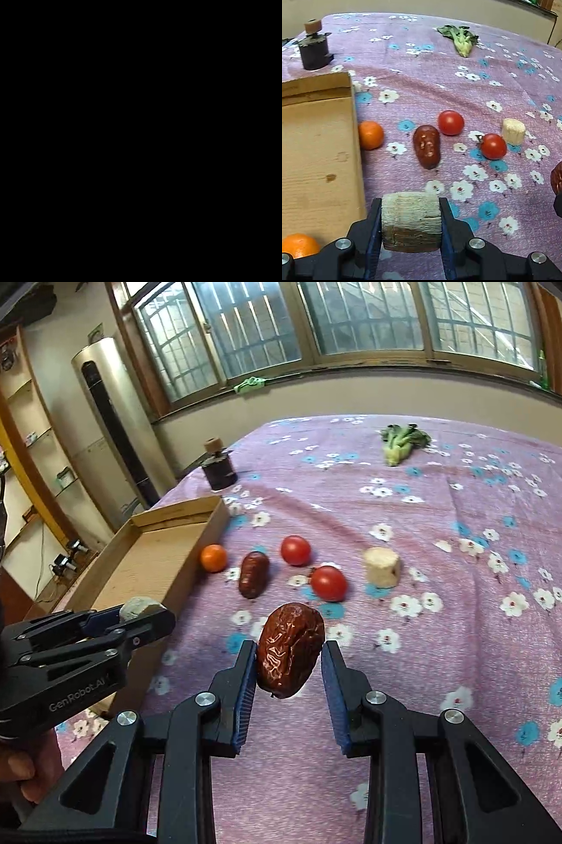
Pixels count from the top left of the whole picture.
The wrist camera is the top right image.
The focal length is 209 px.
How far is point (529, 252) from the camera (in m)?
0.16
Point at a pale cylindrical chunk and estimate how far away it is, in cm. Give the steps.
Position in the image: (410, 220)
Endpoints: (382, 222), (441, 221)
Size in pixels = √((441 − 382)² + (222 − 221)²) = 59 px
Actual size ≈ 2.9 cm
Distance from the camera = focal length × actual size / size in pixels = 209 × 2.9 / 59 = 10.3 cm
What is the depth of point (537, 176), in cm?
22.2
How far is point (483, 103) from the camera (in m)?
0.30
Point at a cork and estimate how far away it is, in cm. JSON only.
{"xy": [313, 27], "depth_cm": 29.8}
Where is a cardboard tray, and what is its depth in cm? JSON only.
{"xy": [284, 145], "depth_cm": 22.2}
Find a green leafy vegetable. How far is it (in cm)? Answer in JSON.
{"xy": [462, 37], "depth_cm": 43.1}
